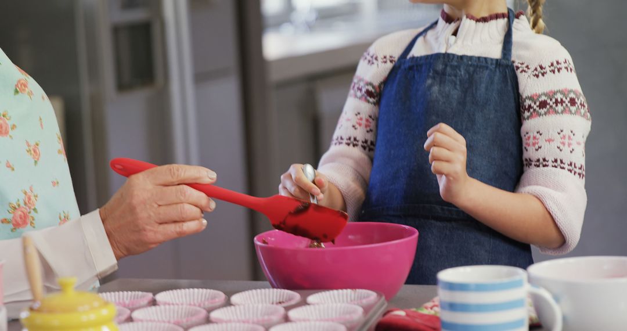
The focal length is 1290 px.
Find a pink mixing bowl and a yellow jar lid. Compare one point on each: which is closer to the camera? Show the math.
Pink mixing bowl: at (341, 259), depth ~ 139.3 cm
Yellow jar lid: at (70, 299), depth ~ 111.5 cm
Comparison: 111.5 < 139.3
Closer to the camera: yellow jar lid
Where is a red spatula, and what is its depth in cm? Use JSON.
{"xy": [267, 206], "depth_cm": 146.6}
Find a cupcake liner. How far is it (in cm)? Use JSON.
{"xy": [328, 313], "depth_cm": 129.2}
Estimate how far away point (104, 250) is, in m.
1.516
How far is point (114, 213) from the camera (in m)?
1.544
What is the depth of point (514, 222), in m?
1.584
